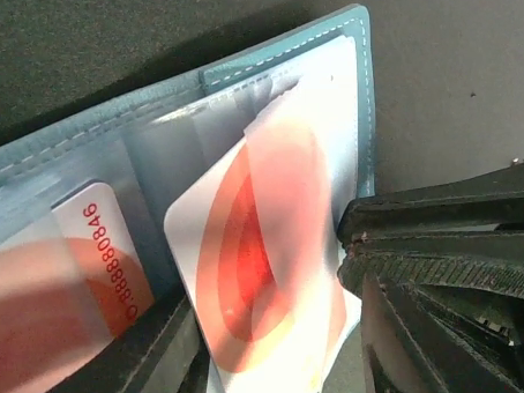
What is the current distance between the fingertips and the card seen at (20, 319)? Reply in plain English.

The card seen at (20, 319) is located 0.049 meters from the end effector's fingertips.

